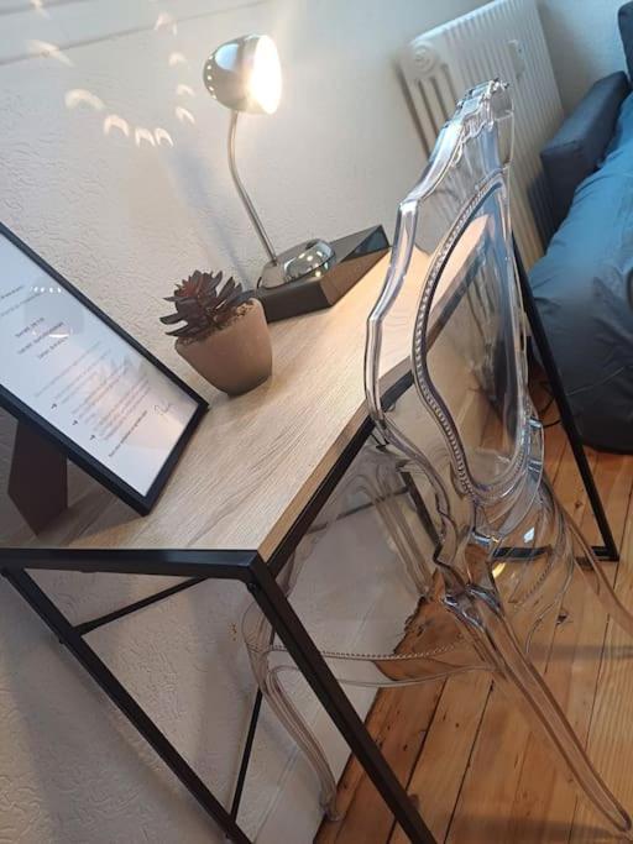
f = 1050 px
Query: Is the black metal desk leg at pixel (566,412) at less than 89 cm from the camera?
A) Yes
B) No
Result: B) No
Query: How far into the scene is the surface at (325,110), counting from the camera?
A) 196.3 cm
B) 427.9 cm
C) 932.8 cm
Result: A) 196.3 cm
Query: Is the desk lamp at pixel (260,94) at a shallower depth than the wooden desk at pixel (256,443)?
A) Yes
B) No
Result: B) No
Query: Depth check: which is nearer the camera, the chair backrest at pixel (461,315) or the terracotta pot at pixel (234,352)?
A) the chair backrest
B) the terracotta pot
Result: A) the chair backrest
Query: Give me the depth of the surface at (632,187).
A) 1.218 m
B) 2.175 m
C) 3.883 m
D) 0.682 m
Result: B) 2.175 m
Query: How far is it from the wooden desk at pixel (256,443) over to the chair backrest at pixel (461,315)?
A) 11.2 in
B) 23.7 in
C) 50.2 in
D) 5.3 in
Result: A) 11.2 in
